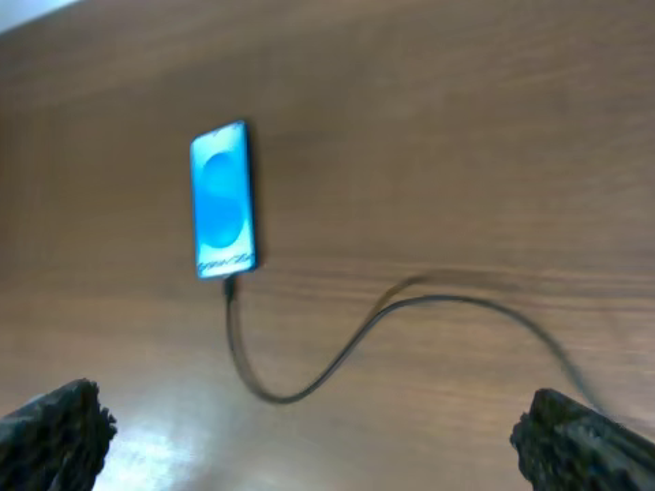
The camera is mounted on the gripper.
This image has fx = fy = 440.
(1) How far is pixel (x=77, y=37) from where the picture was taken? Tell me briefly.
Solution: I'd estimate 62.8 cm.
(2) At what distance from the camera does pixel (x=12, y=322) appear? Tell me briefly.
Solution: 60.9 cm or so.
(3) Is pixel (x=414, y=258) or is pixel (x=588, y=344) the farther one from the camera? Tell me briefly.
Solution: Pixel (x=414, y=258), by depth.
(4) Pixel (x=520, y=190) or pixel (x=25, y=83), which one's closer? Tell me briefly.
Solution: The closer one is pixel (x=520, y=190).
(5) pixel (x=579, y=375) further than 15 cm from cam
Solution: yes
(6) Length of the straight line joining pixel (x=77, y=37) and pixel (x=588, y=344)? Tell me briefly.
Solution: 73.4 cm or so.
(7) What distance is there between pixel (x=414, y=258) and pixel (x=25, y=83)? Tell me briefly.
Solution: Around 67.2 cm.
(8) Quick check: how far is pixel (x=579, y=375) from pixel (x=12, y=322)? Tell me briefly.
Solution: Around 68.8 cm, point to point.
